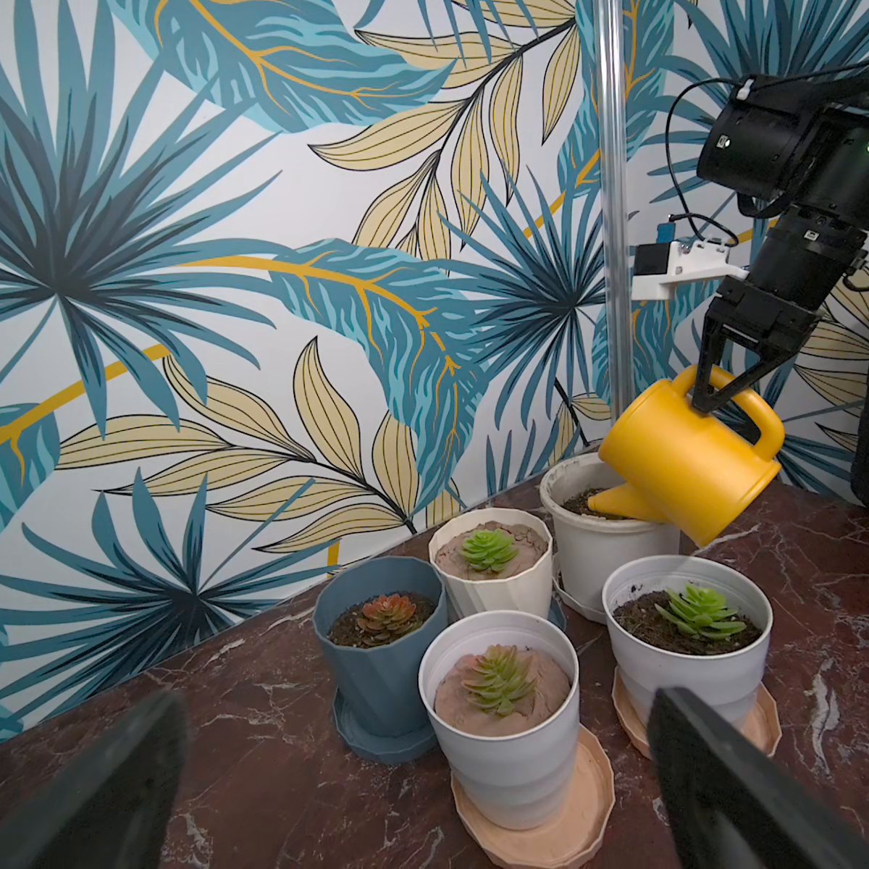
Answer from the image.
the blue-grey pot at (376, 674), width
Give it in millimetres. Just about 114 mm.
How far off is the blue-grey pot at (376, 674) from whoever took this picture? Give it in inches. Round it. Estimated at 17 in.
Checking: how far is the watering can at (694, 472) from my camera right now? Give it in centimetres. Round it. Roughly 42 cm.
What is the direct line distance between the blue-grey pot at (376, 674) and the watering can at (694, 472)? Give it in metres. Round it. I'd say 0.32 m.
